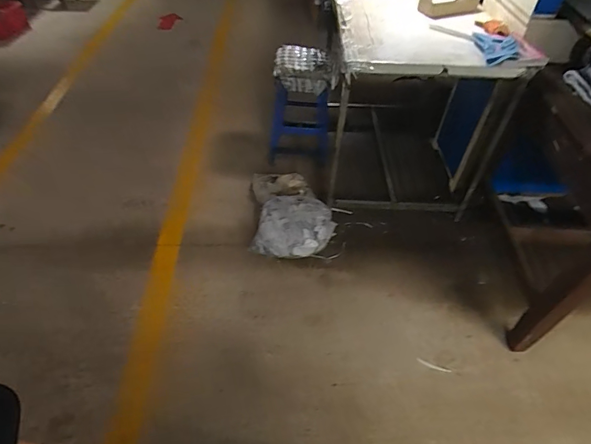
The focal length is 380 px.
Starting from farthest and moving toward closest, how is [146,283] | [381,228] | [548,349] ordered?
[381,228] > [146,283] > [548,349]

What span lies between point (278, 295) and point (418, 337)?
2.027 feet

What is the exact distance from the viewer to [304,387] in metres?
1.442

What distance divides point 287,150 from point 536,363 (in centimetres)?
165.7

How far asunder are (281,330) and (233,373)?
262 millimetres

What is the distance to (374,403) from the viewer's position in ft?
4.589

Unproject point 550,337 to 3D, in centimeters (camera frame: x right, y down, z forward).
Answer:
(104.2, 47.1, 156.0)

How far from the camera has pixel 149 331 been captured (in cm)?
159.1

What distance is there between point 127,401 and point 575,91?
2.000m

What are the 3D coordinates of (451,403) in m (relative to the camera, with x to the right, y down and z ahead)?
(0.580, 0.677, 1.414)

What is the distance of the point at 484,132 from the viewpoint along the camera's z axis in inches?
73.86

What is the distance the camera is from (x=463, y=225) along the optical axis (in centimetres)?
200.0

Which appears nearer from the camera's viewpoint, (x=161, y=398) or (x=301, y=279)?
(x=161, y=398)

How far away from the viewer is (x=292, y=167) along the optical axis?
7.926 ft

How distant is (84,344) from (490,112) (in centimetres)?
204.8

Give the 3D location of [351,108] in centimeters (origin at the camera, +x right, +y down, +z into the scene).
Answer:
(38.5, -78.0, 266.9)

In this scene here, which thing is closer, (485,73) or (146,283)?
(485,73)

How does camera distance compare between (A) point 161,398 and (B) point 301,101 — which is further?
(B) point 301,101

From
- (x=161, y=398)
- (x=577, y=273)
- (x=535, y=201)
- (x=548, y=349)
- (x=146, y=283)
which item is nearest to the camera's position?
(x=577, y=273)

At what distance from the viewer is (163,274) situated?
6.008 feet

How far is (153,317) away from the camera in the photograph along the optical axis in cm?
164.7

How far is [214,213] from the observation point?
2121 millimetres

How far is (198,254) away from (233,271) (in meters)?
0.233
